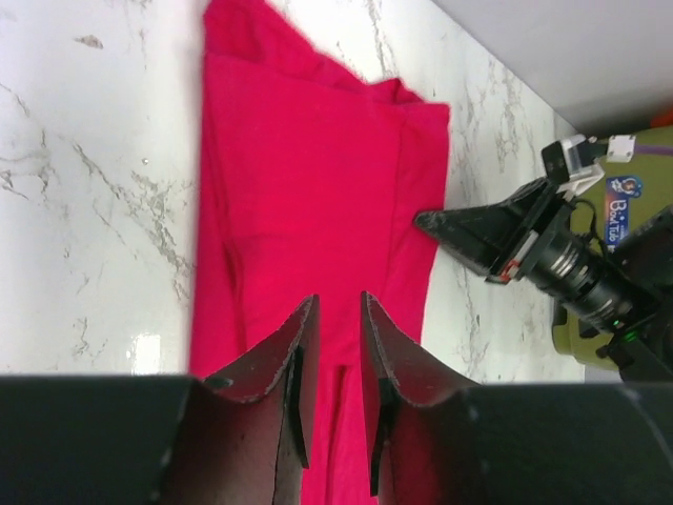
[request] Does point [470, 309] fall at a range of less than 20 cm from the camera?
[reply] No
[request] Distance between point [404, 357] and point [35, 156] please
Answer in centimeters. Round it.
[reply] 20 cm
[request] How far back from the lens is point [305, 479] in centimeters? Round it.
[reply] 8 cm
[request] Estimate the real-world distance between point [639, 339] and point [445, 297]. Answer in centimeters. Round it.
[reply] 17 cm
[request] Which one is more distant from the lens: point [445, 297] or point [404, 357]?
[reply] Point [445, 297]
[request] Estimate how far from the lens point [639, 339] is. Answer in centimeters. Round it.
[reply] 34 cm
